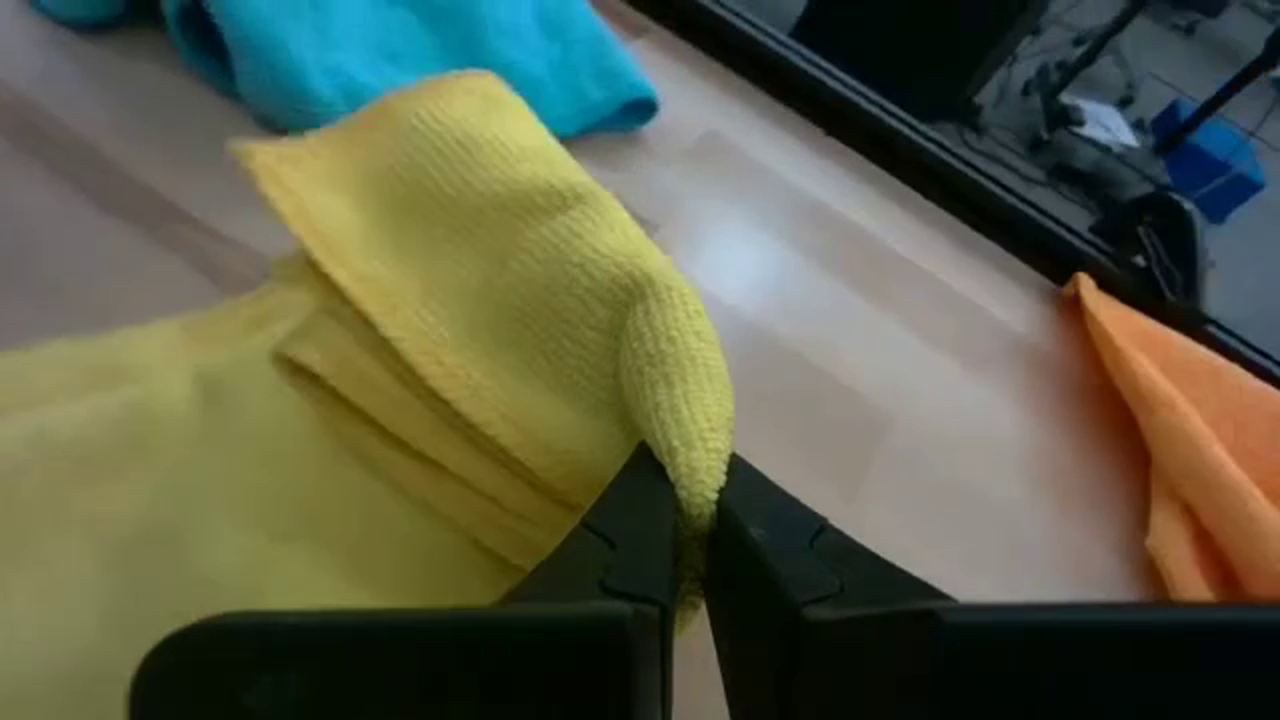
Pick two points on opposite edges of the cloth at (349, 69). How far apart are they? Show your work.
Actual size ≈ 14.7 cm
Edge pixels: (193, 69), (639, 69)
Size in the image = 639 - 193 = 446 px
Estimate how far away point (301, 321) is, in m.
0.14
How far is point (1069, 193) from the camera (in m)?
2.58
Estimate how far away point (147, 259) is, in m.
0.16
